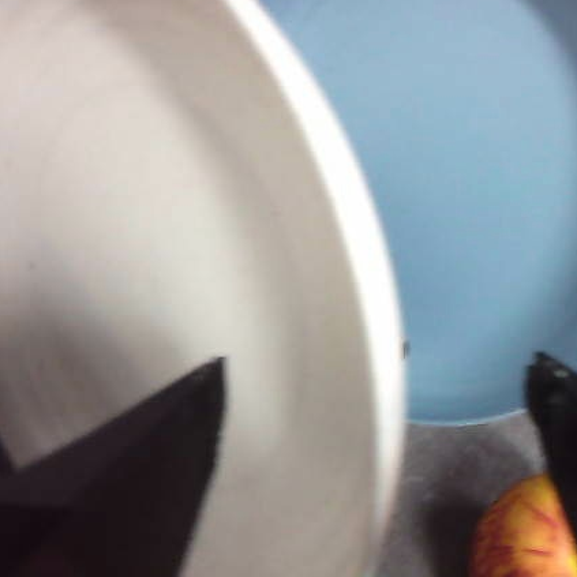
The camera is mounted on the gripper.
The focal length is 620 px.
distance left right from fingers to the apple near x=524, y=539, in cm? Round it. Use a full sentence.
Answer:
I need to move sideways to line up with the apple near x=524, y=539, and the move is 5 centimetres to the right.
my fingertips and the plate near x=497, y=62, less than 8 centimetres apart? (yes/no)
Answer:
No
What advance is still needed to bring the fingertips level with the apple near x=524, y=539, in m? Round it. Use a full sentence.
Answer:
Ignoring sideways offset, the apple near x=524, y=539 is ahead of the fingertips along the tool axis by 0.05 metres.
